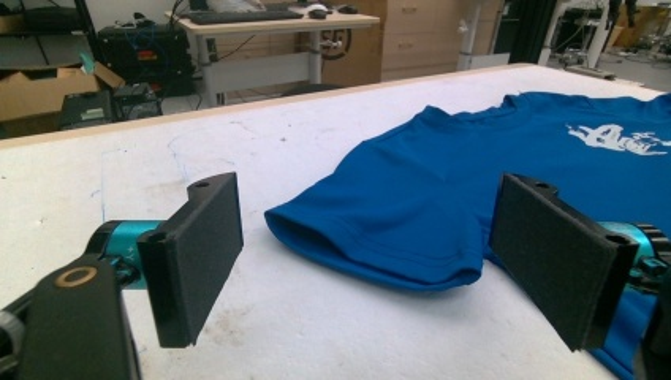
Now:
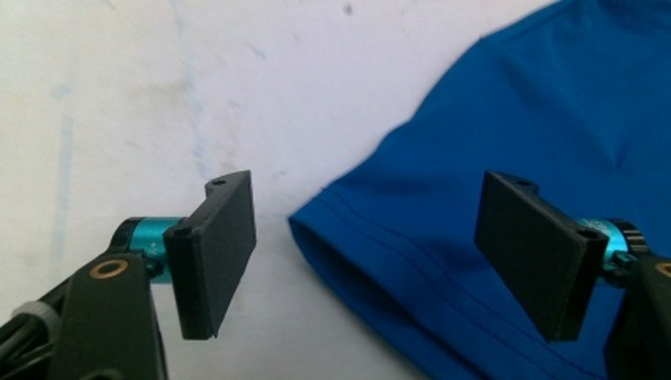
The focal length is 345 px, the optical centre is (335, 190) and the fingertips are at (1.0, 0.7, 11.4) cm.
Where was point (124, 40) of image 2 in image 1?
[137, 165]
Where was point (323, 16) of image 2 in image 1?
[268, 143]
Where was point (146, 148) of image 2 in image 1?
[161, 211]
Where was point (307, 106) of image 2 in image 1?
[266, 182]
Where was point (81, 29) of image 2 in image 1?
[106, 163]
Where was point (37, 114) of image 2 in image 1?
[79, 205]
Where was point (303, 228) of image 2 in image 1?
[278, 218]
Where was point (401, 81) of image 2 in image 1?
[321, 164]
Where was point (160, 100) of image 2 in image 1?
[168, 189]
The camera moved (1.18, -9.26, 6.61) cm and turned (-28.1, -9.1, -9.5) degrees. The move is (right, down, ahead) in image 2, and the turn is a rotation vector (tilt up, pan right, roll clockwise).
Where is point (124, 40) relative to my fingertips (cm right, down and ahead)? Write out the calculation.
In image 1: (137, 165)
Lens distortion: small
Without the rotation = (137, 165) rotated by (28.1, 9.1, 9.5) degrees = (197, -51)
Parallax in y = -51 - 40 = -91 px
Pixels from centre = -51 - 190 = -241 px
Depth = (focal length * move down - pixels from centre * move ahead) / parallax = (345 * (-9.26) - (-241) * 6.61) / (-91) = (-3194.7 - (-1593.01)) / (-91) = -1601.69 / (-91) = 17.6 cm
Right of the camera = (x - centre x) * depth / focal length = (124 - 335) * 17.6 / 345 = -10.8 cm
Down from the camera = (y - centre y) * depth / focal length = (40 - 190) * 17.6 / 345 = -7.7 cm
Offset = (right, down, depth) - fingertips = (-10.8, -7.7, 17.6) - (1.0, 0.7, 11.4) = (-11.8, -8.4, 6.2) cm
Is that point where the fingertips would close? no
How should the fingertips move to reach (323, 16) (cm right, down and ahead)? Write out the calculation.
In image 1: (268, 143)
Lens distortion: small
Without the rotation = (268, 143) rotated by (28.1, 9.1, 9.5) degrees = (342, -65)
Parallax in y = -65 - 16 = -81 px
Pixels from centre = -65 - 190 = -255 px
Depth = (focal length * move down - pixels from centre * move ahead) / parallax = (345 * (-9.26) - (-255) * 6.61) / (-81) = (-3194.7 - (-1685.55)) / (-81) = -1509.15 / (-81) = 18.6 cm
Right of the camera = (x - centre x) * depth / focal length = (323 - 335) * 18.6 / 345 = -0.6 cm
Down from the camera = (y - centre y) * depth / focal length = (16 - 190) * 18.6 / 345 = -9.4 cm
Offset = (right, down, depth) - fingertips = (-0.6, -9.4, 18.6) - (1.0, 0.7, 11.4) = (-1.6, -10.1, 7.2) cm
Is that point where the fingertips would close? no
